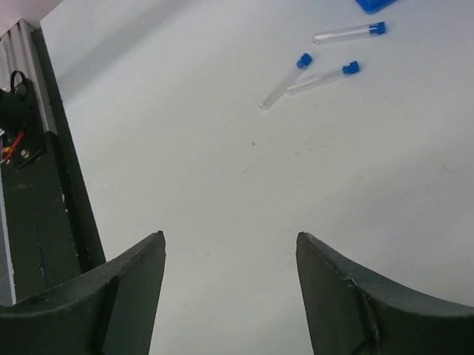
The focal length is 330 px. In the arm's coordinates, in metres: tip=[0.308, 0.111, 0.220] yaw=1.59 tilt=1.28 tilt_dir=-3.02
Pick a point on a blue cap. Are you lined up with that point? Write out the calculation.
Blue cap: at (306, 60)
Spot straight below the gripper: (301, 288)
Error right in the picture ≈ 0.031 m
Error up in the picture ≈ 0.274 m
Picture right, in the arm's axes = (cos(yaw), sin(yaw)) = (cos(1.59), sin(1.59)) = (-0.019, 1.000)
Picture up, in the arm's axes = (-sin(yaw), cos(yaw)) = (-1.000, -0.019)
Move = error right · picture right + error up · picture up = 0.031 · (-0.019, 1.000) + 0.274 · (-1.000, -0.019) = (-0.275, 0.026) m
Target = tip + move = (0.308, 0.111) + (-0.275, 0.026) = (0.033, 0.137) m
Length of the move = √((-0.275)² + 0.026²) = 0.276 m
Lined up (within 0.02 m)? 0.276 ≥ 0.02, so no
